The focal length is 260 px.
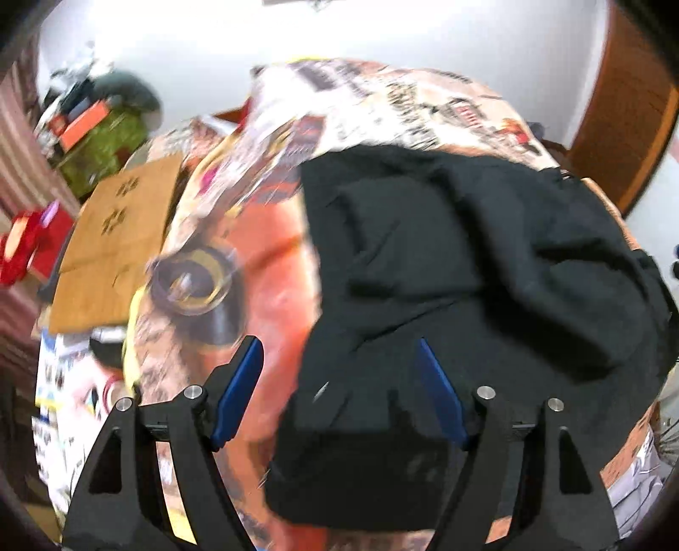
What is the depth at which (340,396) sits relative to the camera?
19.3 cm

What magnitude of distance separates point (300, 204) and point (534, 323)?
1.008ft

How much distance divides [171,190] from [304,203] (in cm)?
40.0

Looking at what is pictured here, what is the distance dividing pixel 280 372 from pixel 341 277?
0.344 ft

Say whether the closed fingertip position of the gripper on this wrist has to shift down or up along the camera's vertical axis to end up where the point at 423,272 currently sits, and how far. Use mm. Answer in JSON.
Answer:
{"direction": "up", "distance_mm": 36}

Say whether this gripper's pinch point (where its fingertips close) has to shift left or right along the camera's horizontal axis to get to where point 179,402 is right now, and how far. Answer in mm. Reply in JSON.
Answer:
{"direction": "left", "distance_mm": 51}

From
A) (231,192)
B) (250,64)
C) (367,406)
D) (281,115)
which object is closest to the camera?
(367,406)

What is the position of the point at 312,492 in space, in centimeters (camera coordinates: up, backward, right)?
(-17.7, -15.4, -2.3)

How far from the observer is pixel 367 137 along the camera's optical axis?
1.413 feet

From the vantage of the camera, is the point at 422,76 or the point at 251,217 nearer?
the point at 251,217

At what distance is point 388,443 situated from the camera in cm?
17.0

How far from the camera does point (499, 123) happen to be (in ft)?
1.690

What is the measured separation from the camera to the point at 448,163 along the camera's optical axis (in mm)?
274

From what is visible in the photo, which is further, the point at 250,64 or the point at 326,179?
the point at 250,64

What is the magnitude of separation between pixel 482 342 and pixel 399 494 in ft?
0.485

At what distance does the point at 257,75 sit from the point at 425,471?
78.1cm

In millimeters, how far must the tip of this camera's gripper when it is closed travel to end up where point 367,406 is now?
96

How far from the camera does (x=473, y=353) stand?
197 millimetres

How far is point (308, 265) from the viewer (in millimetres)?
271

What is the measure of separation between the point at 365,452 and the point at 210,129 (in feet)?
3.051

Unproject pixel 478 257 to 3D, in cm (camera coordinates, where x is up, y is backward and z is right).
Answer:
(1.6, -24.0, 14.0)

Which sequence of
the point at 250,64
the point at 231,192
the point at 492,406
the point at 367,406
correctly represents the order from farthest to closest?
1. the point at 250,64
2. the point at 231,192
3. the point at 367,406
4. the point at 492,406

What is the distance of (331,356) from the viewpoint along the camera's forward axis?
0.211 meters

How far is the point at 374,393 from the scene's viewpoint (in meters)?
0.195

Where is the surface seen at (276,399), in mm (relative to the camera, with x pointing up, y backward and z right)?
(-110, -203, -56)

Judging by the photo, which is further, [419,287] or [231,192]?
[231,192]

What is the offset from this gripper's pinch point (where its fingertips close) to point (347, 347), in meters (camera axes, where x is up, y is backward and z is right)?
(-0.027, -0.082, 0.006)
